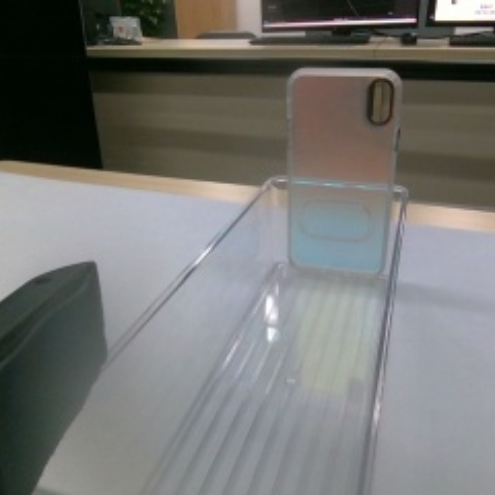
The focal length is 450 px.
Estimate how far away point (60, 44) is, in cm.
122.7
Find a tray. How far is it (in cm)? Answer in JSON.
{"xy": [234, 407], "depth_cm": 23.5}
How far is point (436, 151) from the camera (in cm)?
146.3
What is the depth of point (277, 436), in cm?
21.8
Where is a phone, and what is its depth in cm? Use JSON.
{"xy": [343, 100], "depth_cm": 28.9}
